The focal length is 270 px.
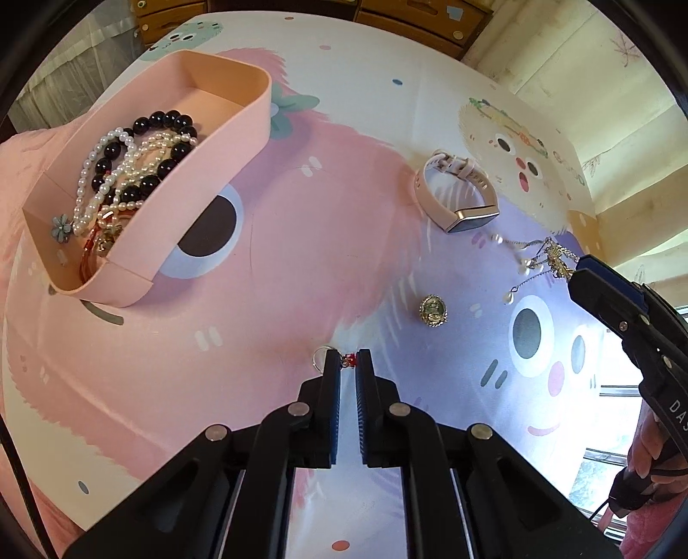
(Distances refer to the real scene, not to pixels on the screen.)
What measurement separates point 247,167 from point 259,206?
3.2 centimetres

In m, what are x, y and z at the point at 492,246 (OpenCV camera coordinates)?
(0.116, -0.035, 0.179)

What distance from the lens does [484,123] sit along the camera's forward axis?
0.212 meters

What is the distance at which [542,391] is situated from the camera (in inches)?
6.67

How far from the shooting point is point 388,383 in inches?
3.73

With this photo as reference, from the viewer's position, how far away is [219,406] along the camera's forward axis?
0.415 ft

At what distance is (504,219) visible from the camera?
7.41 inches

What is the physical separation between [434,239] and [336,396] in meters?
0.126

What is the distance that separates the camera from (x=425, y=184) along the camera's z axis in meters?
0.154

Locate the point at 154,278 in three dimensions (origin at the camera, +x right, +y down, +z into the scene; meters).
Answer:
(-0.113, -0.008, 0.130)

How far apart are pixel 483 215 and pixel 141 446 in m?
0.270

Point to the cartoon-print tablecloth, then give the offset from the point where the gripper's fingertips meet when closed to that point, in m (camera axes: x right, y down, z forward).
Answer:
(344, 224), offset (0.001, -0.076, 0.028)

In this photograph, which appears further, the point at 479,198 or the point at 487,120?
the point at 487,120

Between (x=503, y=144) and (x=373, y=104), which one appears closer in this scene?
(x=373, y=104)

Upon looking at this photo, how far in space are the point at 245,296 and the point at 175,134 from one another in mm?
139

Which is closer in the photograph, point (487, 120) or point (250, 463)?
point (250, 463)

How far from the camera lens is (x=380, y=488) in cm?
13.4

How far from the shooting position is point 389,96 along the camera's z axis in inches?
7.46
